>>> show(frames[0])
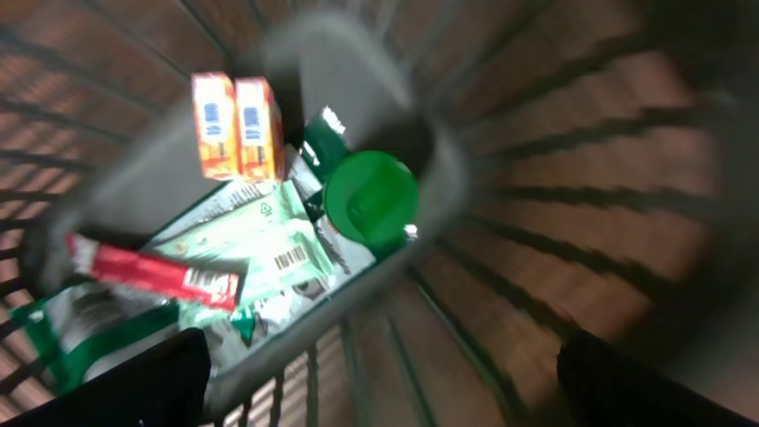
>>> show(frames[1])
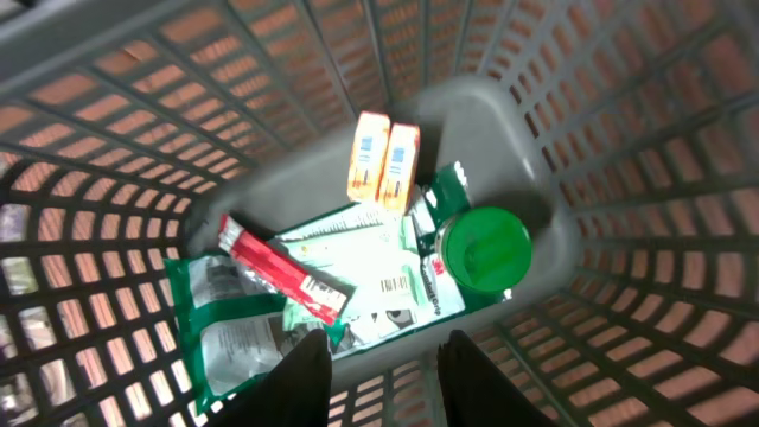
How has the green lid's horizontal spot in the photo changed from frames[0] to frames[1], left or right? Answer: Right.
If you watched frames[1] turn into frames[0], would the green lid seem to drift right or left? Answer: Left.
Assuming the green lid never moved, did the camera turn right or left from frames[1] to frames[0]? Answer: Right.
